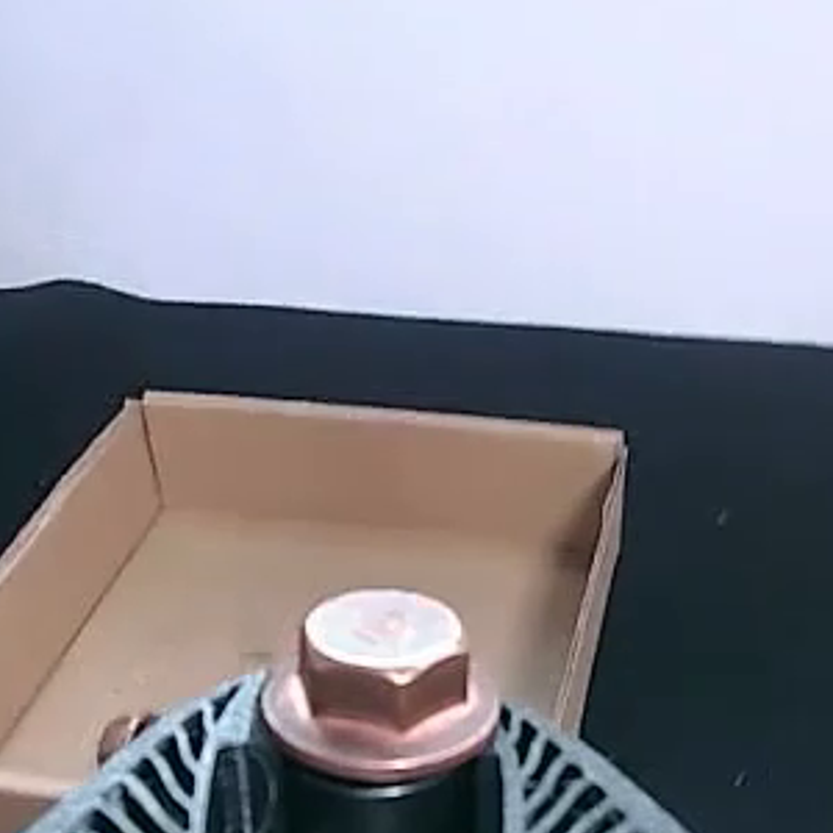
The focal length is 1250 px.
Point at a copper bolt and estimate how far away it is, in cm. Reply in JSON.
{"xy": [381, 701], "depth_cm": 11.4}
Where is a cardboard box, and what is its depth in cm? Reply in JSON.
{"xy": [167, 573], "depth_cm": 39.3}
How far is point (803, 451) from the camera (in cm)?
42.8
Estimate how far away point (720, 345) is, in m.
0.484
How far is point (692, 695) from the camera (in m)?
0.342
